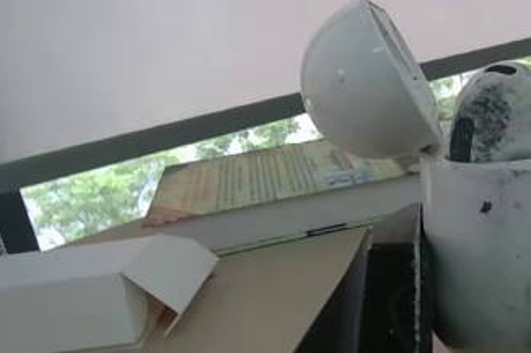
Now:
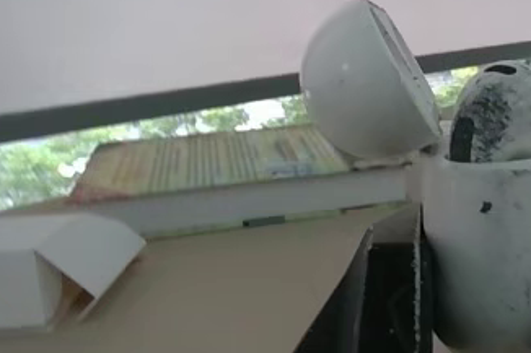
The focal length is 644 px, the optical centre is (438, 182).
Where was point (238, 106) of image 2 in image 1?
[291, 119]
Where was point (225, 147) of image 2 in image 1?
[284, 160]
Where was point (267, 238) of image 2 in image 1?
[331, 246]
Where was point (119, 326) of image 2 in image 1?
[202, 339]
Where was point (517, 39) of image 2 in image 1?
out of view
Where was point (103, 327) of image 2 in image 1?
[187, 341]
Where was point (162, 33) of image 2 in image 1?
[213, 55]
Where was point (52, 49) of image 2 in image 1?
[115, 80]
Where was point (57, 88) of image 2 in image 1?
[122, 117]
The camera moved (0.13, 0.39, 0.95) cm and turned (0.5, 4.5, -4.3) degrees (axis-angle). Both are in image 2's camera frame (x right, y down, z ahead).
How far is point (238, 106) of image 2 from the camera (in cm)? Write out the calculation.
Same point in image 1: (291, 119)
Lens distortion: small
Without the rotation = (291, 119) rotated by (-0.5, -4.5, 4.3) degrees = (242, 110)
Disparity in x = 242 - 238 = 4 px, too small to triangulate
Depth ≈ 77.4 cm
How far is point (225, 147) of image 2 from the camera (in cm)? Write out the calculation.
Same point in image 1: (284, 160)
Lens distortion: small
Without the rotation = (284, 160) rotated by (-0.5, -4.5, 4.3) degrees = (231, 152)
Disparity in x = 231 - 225 = 6 px, too small to triangulate
Depth ≈ 53.5 cm
